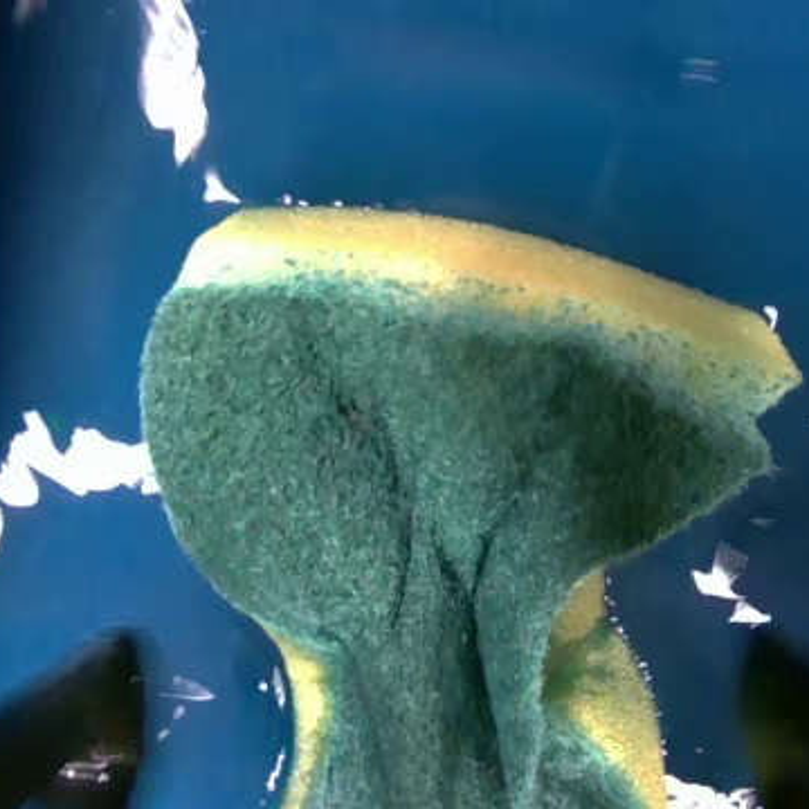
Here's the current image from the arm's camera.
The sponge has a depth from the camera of 3 inches.
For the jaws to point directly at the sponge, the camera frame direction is up.
